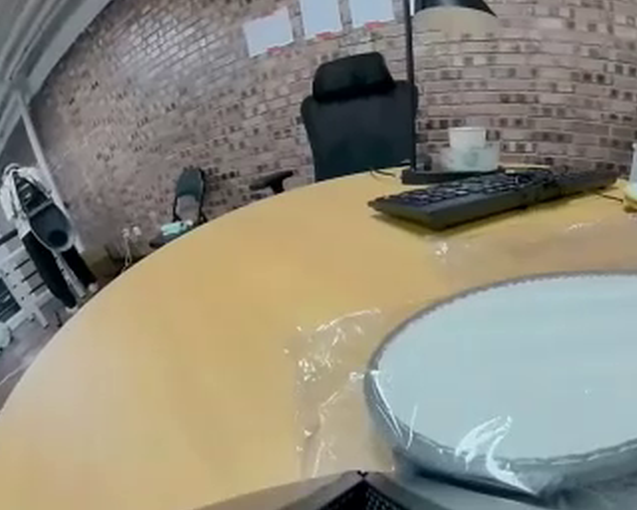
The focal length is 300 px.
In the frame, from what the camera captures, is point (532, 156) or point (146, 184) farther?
point (146, 184)

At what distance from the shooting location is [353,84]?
124.9 centimetres

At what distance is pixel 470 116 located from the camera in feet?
4.591

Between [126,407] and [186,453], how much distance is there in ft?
0.238

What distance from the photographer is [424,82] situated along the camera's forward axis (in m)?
1.435

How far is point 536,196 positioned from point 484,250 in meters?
0.158

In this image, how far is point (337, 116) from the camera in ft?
4.382

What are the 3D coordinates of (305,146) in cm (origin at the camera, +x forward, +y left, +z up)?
(188.1, 8.5, 66.9)

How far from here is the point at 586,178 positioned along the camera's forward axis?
35.2cm

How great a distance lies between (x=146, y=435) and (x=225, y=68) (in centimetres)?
222.2

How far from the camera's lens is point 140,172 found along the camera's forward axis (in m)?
2.617

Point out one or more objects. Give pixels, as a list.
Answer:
- footwear [602, 373]

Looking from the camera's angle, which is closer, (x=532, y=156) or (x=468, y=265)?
(x=468, y=265)

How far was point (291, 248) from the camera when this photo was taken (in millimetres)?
348

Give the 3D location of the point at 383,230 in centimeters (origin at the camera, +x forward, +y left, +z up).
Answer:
(33.8, -7.2, 2.9)

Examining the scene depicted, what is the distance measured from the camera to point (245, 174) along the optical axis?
7.087 ft

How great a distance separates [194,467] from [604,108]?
188.9 cm

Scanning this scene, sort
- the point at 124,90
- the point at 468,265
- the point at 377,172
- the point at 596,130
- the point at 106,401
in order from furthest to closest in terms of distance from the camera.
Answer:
the point at 124,90 > the point at 596,130 > the point at 377,172 > the point at 468,265 > the point at 106,401
